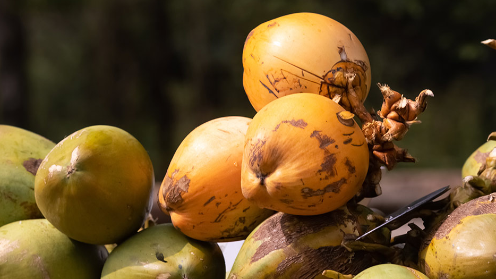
Q: How about the orange coconut @ (303, 155), does it exceed 40 cm across?
[1] Yes [2] No
A: 2
